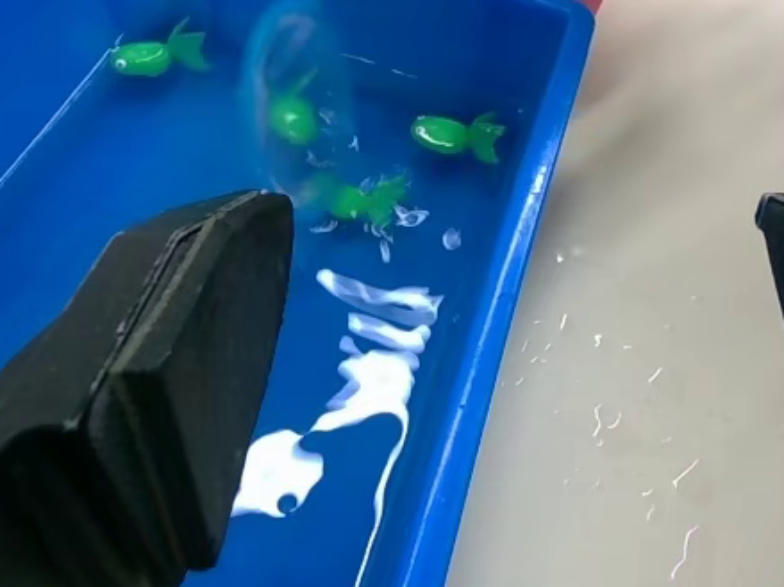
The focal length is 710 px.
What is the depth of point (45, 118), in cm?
25.2
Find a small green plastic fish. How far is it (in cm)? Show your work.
Position in the image: (138, 57)
Edge pixels: (112, 53), (201, 44)
Span in the image = sqrt((201 - 112)^2 + (53 - 44)^2) = 89 px
True span: about 3.4 cm
Depth = focal length * true span / span in the image = 710 * 3.4 / 89 = 27.1 cm
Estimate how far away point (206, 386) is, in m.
0.066
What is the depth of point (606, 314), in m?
0.285
